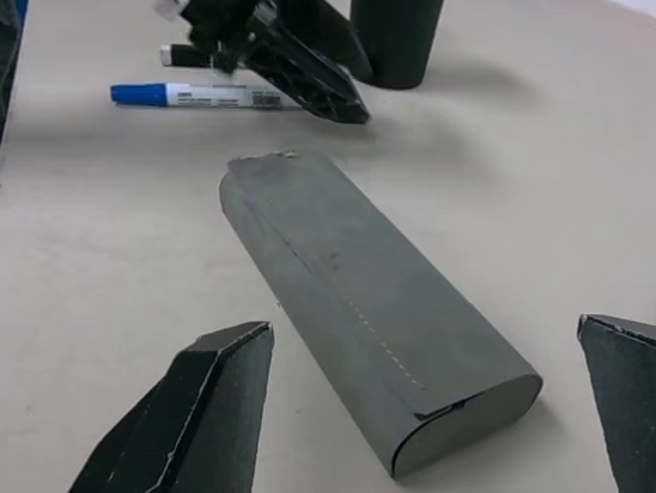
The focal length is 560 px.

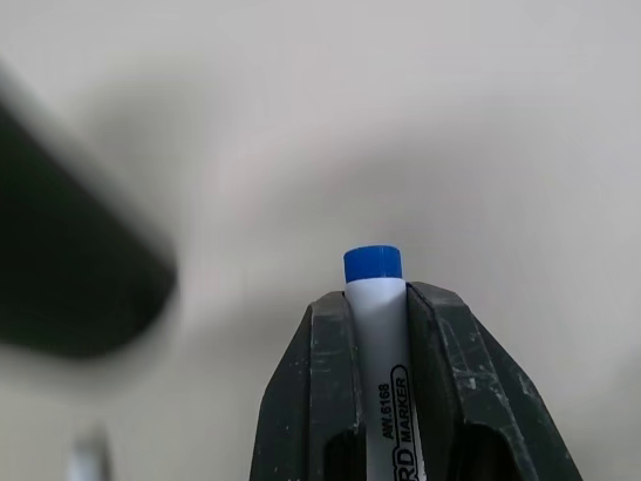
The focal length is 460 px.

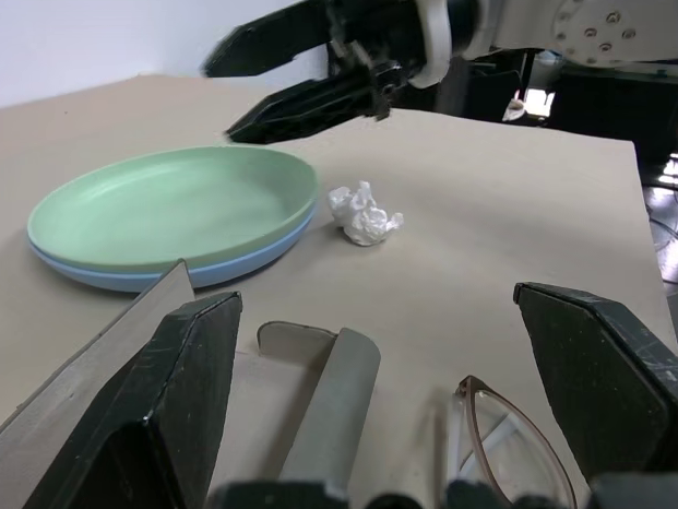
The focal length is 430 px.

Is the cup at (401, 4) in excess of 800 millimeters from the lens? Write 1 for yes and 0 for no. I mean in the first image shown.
0
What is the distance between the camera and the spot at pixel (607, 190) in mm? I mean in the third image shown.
389
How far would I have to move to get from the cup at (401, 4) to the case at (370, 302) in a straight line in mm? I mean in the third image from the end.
249
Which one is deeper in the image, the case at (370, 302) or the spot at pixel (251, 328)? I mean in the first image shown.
case at (370, 302)
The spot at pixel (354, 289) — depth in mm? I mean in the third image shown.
251
